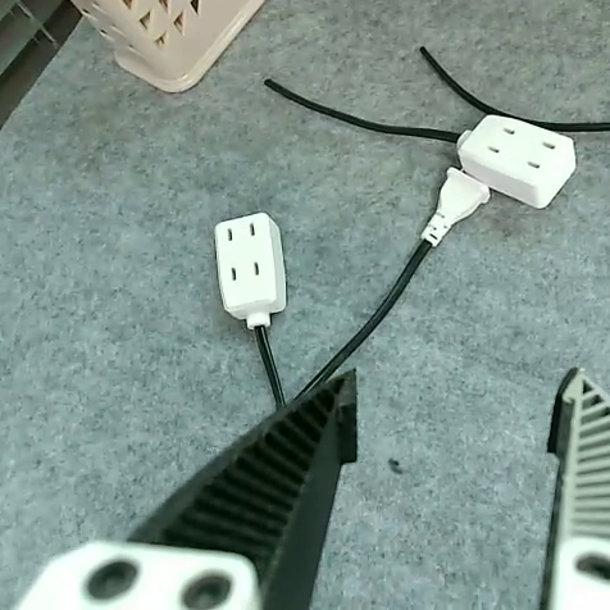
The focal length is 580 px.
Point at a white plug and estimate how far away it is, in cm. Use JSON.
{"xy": [527, 162], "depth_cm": 25.7}
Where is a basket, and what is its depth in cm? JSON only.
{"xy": [168, 39], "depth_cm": 30.8}
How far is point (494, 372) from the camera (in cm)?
25.6
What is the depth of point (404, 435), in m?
0.252
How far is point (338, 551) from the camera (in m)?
0.240
